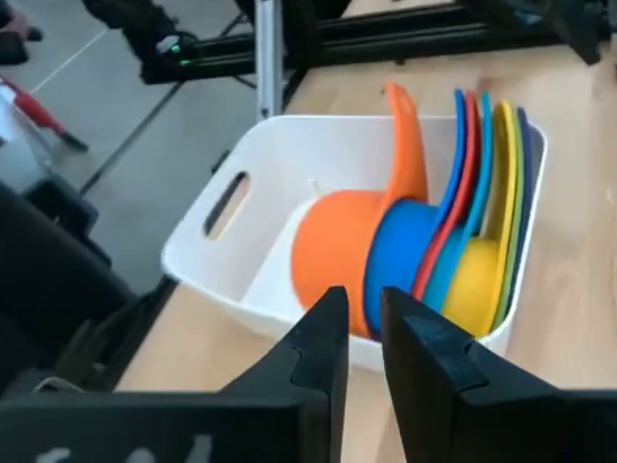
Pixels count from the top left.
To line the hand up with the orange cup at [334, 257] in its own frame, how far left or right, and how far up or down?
0.3 inches to the left; 1.3 inches down
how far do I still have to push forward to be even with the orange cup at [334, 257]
4.0 inches
